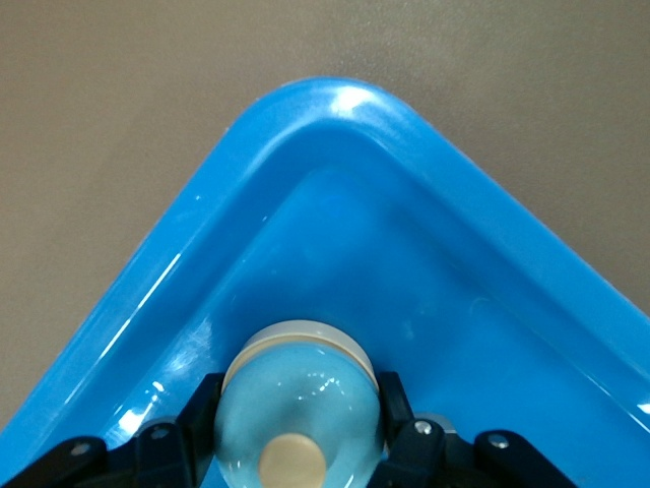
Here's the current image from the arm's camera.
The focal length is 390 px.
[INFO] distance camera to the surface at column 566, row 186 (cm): 14.5
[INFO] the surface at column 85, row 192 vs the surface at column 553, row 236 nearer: surface at column 553, row 236
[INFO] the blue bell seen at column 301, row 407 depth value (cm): 12.1
